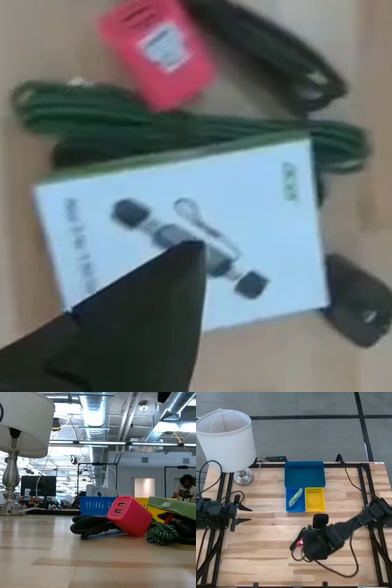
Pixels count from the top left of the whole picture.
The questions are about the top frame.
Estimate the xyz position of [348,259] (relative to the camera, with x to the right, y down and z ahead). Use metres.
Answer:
(0.085, 0.035, 0.317)

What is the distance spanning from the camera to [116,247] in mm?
258

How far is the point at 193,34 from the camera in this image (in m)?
0.247

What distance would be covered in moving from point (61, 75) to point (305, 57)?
0.376ft

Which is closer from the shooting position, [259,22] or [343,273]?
[259,22]

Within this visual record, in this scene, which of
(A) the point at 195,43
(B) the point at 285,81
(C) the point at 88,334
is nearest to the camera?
(C) the point at 88,334

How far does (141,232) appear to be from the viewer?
0.841ft

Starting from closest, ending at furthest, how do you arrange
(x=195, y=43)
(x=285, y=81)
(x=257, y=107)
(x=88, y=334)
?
(x=88, y=334)
(x=195, y=43)
(x=285, y=81)
(x=257, y=107)

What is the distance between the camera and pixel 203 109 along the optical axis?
0.951 ft

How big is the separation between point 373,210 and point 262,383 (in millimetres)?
113

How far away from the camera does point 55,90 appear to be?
26.6 centimetres

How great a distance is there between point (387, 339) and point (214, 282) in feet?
0.421

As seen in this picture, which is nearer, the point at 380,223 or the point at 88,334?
the point at 88,334

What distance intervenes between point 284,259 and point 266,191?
0.034 m

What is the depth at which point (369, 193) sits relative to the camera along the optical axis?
12.31 inches

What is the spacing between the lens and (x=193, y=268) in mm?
96

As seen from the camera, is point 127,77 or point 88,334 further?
point 127,77

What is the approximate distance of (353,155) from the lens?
29.2 centimetres

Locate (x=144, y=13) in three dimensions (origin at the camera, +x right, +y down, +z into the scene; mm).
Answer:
(-21, -76, 244)

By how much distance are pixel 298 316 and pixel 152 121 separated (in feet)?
0.438

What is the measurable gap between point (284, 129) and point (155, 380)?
21.5 centimetres

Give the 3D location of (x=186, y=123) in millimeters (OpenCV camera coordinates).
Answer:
(-4, -34, 277)

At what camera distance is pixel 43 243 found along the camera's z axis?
0.954 ft
